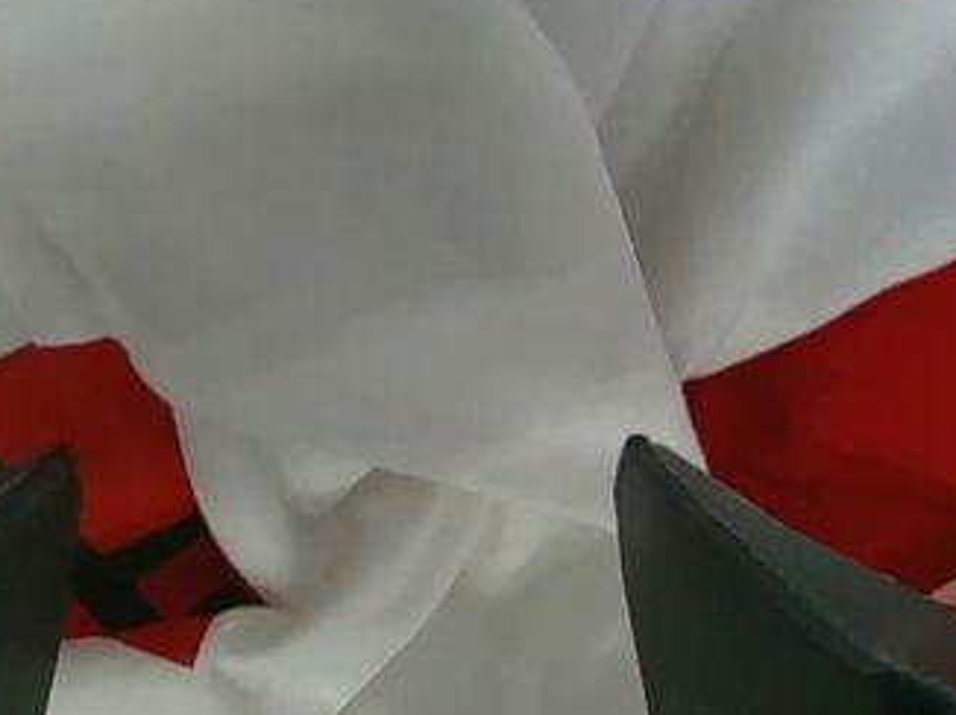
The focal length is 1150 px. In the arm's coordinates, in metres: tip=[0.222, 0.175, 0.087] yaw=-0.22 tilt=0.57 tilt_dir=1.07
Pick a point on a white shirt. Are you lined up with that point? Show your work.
White shirt: at (136, 68)
Going straight down, the gripper lands at: (330, 450)
Gap right in the picture ≈ -0.023 m
Gap up in the picture ≈ 0.051 m
Picture right, in the arm's axes = (cos(yaw), sin(yaw)) = (cos(-0.22), sin(-0.22)) = (0.976, -0.218)
Picture up, in the arm's axes = (-sin(yaw), cos(yaw)) = (0.218, 0.976)
Move = gap right × picture right + gap up × picture up = -0.023 × (0.976, -0.218) + 0.051 × (0.218, 0.976) = (-0.011, 0.055) m
Goal = tip + move = (0.222, 0.175) + (-0.011, 0.055) = (0.211, 0.230) m
Distance to move = √((-0.011)² + 0.055²) = 0.056 m
Lined up (within 0.02 m)? 0.056 ≥ 0.02, so no
